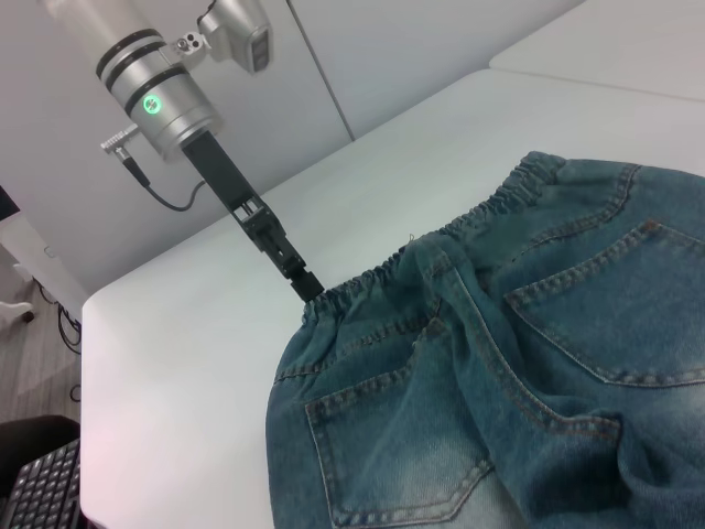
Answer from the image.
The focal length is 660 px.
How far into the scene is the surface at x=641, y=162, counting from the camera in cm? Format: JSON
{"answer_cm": 53.2}
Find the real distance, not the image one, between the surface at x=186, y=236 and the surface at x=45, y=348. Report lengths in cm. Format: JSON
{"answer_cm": 168.9}
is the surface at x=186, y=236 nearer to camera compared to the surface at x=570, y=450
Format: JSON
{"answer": false}
